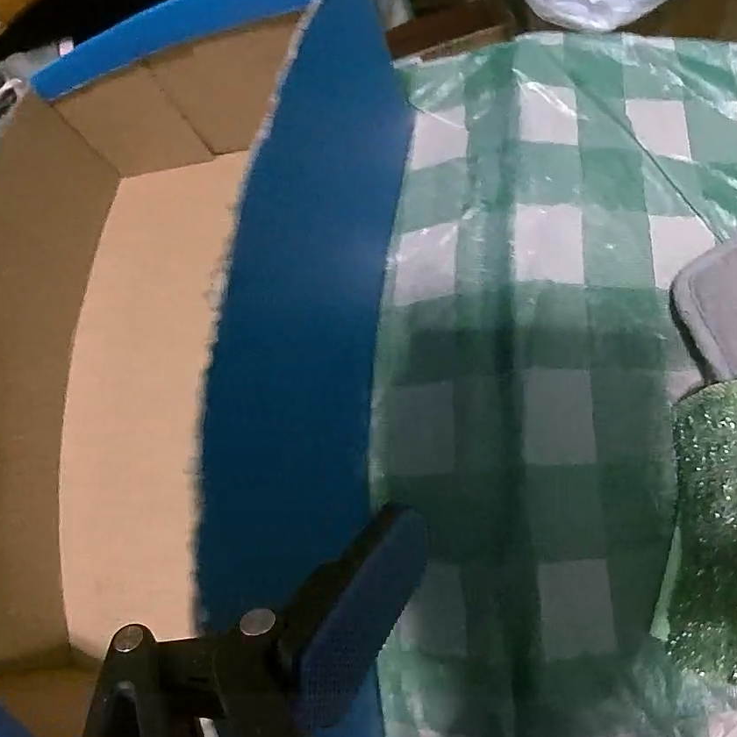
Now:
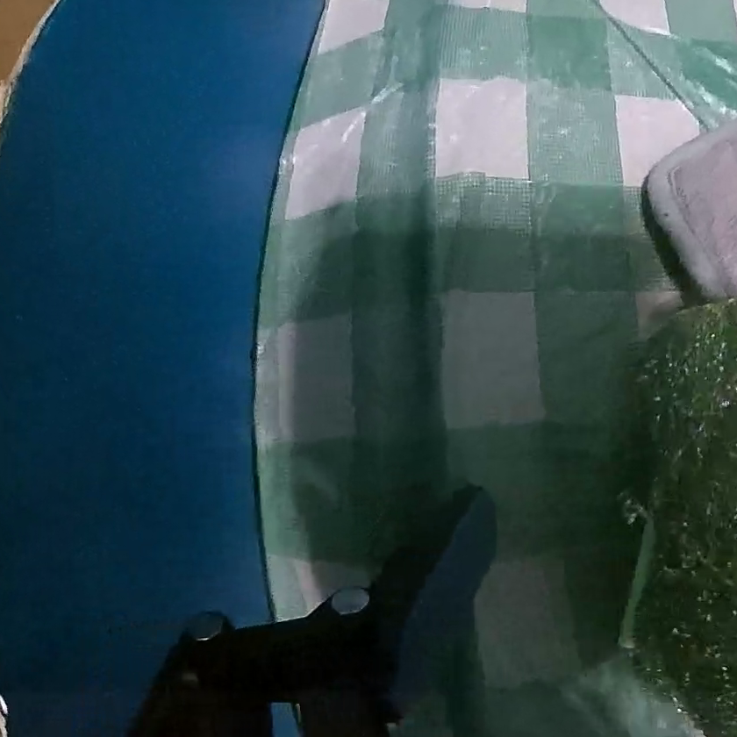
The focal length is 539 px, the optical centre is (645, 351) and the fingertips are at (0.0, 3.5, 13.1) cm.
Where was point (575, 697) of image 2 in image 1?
[613, 677]
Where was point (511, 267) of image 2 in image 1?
[573, 350]
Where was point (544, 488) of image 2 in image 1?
[600, 511]
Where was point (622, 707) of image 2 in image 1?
[648, 687]
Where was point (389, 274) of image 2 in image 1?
[483, 354]
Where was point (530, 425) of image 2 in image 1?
[588, 465]
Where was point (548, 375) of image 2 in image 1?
[601, 429]
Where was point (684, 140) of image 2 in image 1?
[702, 251]
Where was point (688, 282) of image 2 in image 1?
[704, 363]
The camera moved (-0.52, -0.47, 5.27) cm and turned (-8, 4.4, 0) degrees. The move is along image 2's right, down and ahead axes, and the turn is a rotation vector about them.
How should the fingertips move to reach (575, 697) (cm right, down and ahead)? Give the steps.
In image 1: (613, 677)
Lens distortion: large, but it has little effect on this depth
With the camera's turn undone = (613, 677) rotated by (8, -4.4, 0) degrees = (575, 584)
Shift in y = 584 - 697 = -113 px
Pixels from centre = 584 - 351 = 233 px
Depth = (focal length × move down - pixels from centre × move ahead) / shift = (539 × (-0.47) - 233 × 5.27) / (-113) = (-253.33 - 1227.91) / (-113) = -1481.24 / (-113) = 13.1 cm
Right of the camera ≈ -2.0 cm
Down from the camera ≈ 10.0 cm
Offset = (right, down, depth) - fingertips = (-2.0, 10.0, 13.1) - (0.0, 3.5, 13.1) = (-2.0, 6.5, 0.0) cm
Between the fingers? no
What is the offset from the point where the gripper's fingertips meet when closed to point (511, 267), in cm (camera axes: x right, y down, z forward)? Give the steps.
In image 1: (573, 350)
Lens distortion: too large to triangulate
Depth by eye ≈ 14.2 cm
Right of the camera = (x - centre x) × depth / focal length = (511 - 645) × 14.2 / 539 = -3.5 cm
Down from the camera = (y - centre y) × depth / focal length = (267 - 351) × 14.2 / 539 = -2.2 cm
Offset = (right, down, depth) - fingertips = (-3.5, -2.2, 14.2) - (0.0, 3.5, 13.1) = (-3.5, -5.7, 1.1) cm
Between the fingers? no
